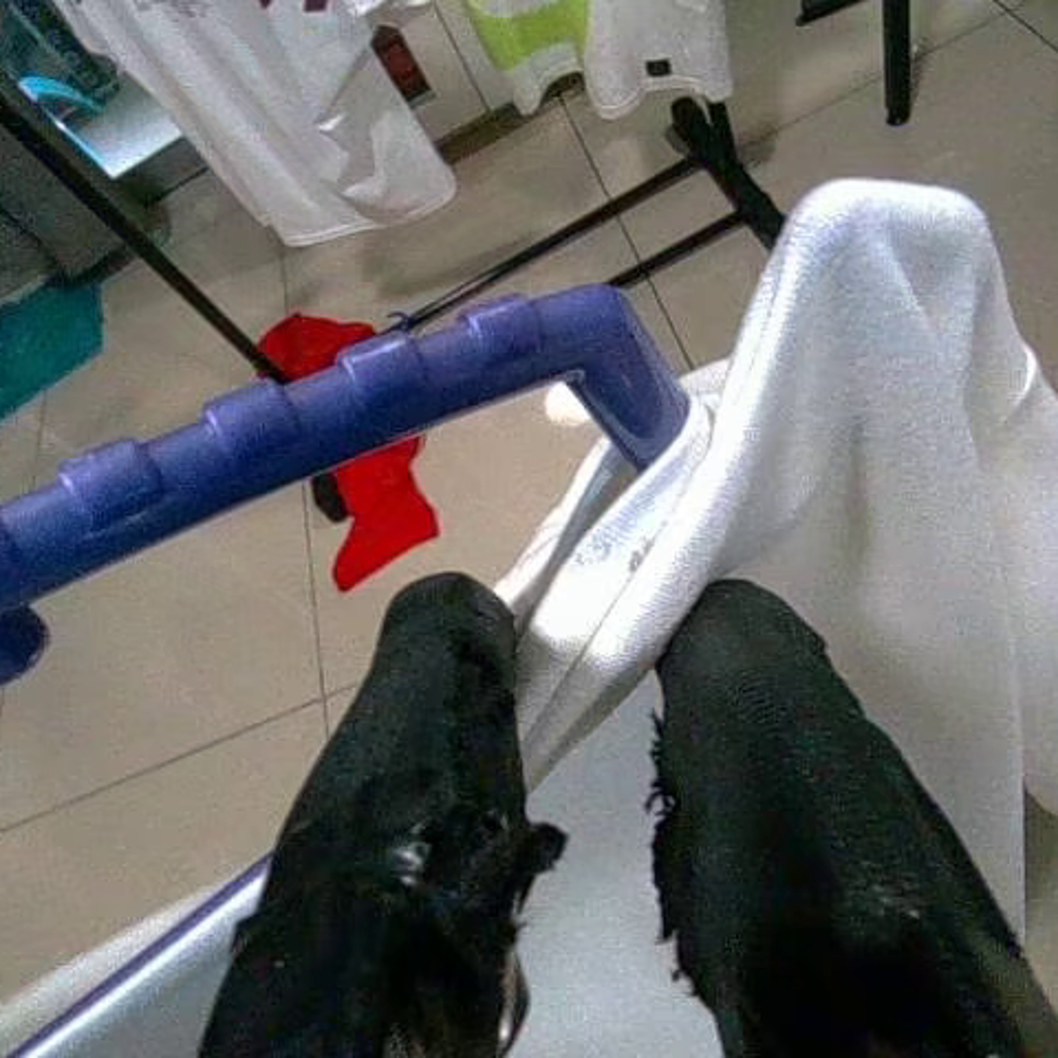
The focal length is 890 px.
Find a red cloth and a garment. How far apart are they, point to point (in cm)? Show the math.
Red cloth: at (393, 519), depth ~ 104.3 cm
Garment: at (633, 49), depth ~ 87.8 cm
Difference across the image ~ 53.3 cm
Depth difference = 104.3 - 87.8 = 16.5 cm
Straight-line distance = sqrt(difference across the image**2 + depth difference**2) = sqrt(53.3**2 + 16.5**2) = 55.8 cm
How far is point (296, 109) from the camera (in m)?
0.817
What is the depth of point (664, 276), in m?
1.077
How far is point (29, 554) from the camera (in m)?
0.092
